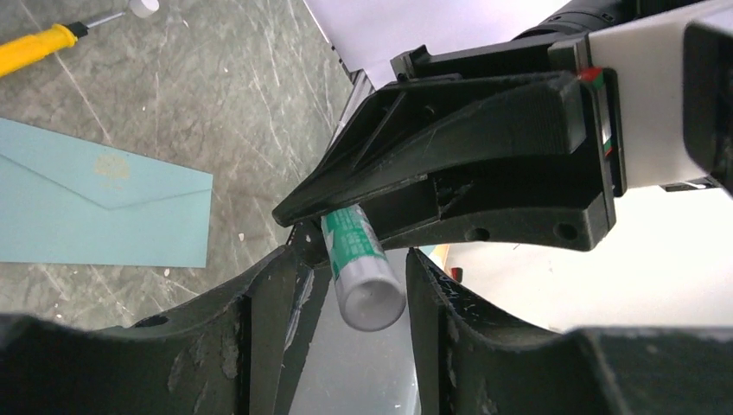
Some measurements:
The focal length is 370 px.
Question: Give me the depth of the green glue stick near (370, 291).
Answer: It's roughly 10.4 cm from the lens.

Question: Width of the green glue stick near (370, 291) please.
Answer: Best guess: 1.7 cm.

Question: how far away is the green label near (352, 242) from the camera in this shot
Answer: Estimated at 12.3 cm.

